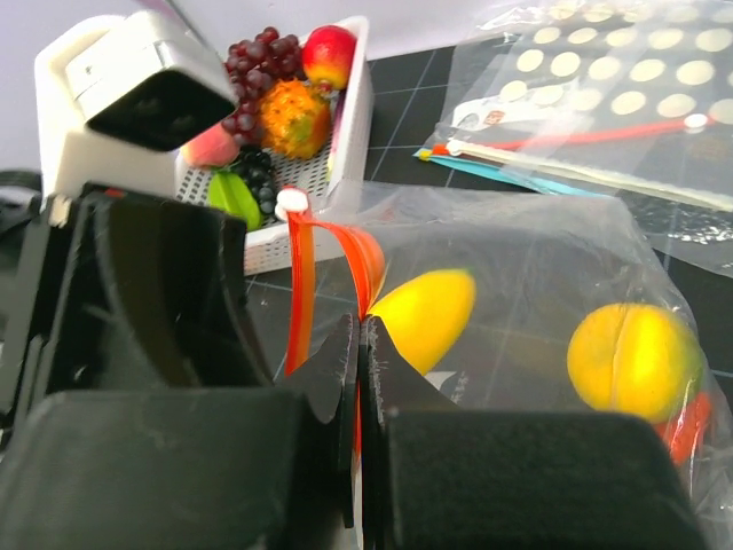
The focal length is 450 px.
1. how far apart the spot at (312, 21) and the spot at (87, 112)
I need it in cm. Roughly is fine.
Approximately 67 cm
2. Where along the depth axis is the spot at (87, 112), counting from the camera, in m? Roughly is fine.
Approximately 0.14 m
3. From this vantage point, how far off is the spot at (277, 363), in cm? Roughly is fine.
Approximately 46 cm
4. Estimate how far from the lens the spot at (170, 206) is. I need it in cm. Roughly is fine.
Approximately 17 cm
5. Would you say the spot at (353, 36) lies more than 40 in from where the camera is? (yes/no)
No
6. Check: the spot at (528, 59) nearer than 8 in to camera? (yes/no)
No
